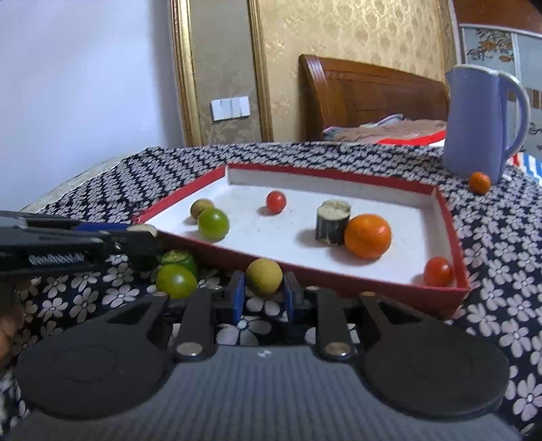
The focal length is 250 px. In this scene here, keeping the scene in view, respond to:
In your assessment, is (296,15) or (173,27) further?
(296,15)

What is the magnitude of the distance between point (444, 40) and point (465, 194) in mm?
2752

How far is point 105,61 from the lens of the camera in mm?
772

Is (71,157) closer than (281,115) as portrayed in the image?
Yes

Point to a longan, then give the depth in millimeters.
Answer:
(263,277), 136 millimeters

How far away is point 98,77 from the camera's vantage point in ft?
2.569

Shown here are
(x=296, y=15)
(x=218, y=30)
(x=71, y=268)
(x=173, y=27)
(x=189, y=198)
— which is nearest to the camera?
(x=71, y=268)

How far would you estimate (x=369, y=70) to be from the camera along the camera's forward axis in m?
1.313

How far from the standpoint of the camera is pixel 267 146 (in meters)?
0.657

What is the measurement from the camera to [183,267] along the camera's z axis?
19.6 centimetres

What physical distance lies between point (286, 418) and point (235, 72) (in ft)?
3.881

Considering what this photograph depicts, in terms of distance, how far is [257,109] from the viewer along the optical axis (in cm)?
111.5

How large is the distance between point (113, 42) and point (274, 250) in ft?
3.730

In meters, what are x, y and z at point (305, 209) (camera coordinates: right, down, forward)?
(0.052, -0.006, 0.313)

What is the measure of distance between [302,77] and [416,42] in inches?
55.36

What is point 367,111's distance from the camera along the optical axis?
4.375 feet

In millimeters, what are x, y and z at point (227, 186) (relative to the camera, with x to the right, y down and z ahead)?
(-58, -46, 402)

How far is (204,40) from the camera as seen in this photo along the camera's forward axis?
880mm
